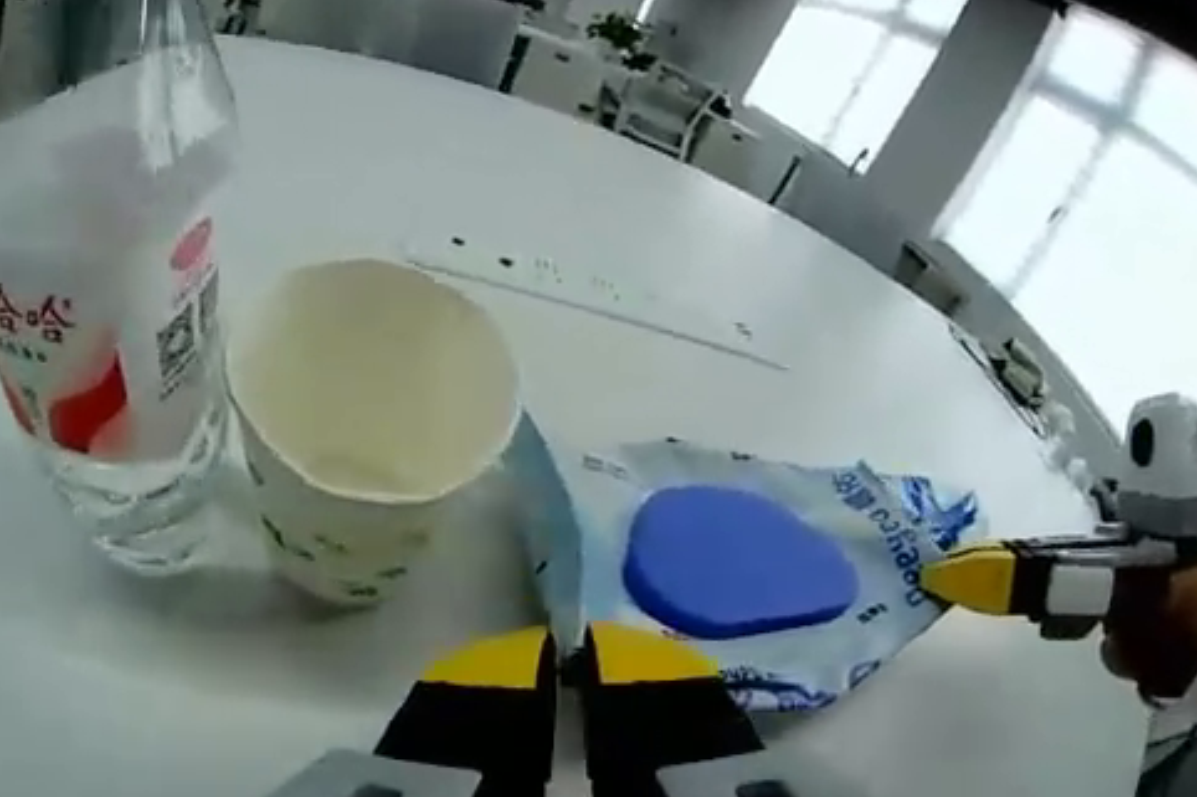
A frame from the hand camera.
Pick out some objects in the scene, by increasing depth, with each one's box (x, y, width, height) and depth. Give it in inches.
- white paper cup: [226, 261, 293, 345], 5.6 in
- blue oval object: [623, 487, 236, 154], 7.0 in
- green potted plant: [586, 12, 72, 58], 113.2 in

